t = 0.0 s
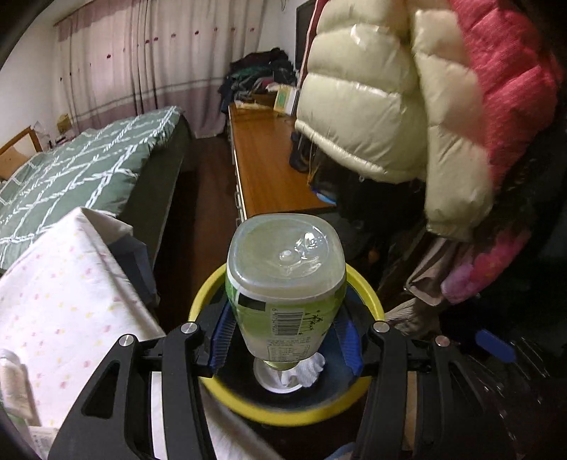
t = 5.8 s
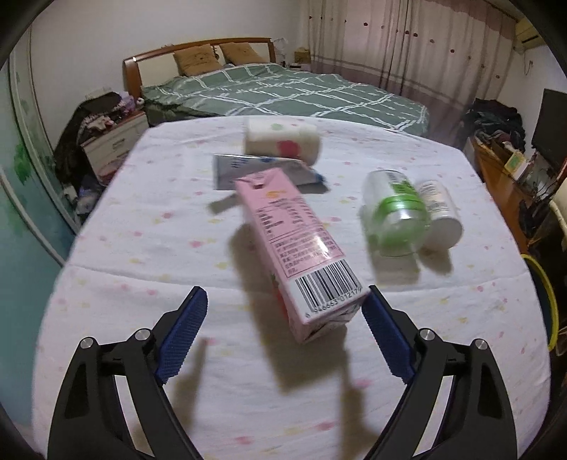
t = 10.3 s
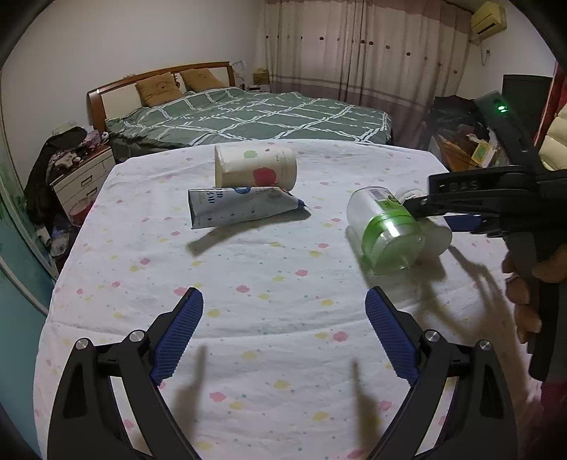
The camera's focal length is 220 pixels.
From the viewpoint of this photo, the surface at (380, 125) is 50.3 inches away.
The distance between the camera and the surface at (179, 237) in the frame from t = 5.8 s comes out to 7.2 inches.
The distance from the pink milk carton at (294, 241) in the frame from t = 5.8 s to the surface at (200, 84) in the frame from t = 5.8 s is 74.5 inches.
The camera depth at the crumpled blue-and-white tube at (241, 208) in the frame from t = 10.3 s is 8.0 inches.
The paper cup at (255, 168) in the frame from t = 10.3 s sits 8.3 inches from the camera.
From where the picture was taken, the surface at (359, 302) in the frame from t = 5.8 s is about 4.2 inches away.
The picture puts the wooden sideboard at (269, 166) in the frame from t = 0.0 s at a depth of 29.9 inches.
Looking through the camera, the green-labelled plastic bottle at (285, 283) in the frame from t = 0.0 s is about 3.0 inches away.
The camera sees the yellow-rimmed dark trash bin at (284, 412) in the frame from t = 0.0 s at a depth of 6.3 inches.
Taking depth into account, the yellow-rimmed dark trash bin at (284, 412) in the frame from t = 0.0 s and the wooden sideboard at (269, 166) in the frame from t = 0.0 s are 28.7 inches apart.
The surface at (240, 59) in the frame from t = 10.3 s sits 93.9 inches from the camera.
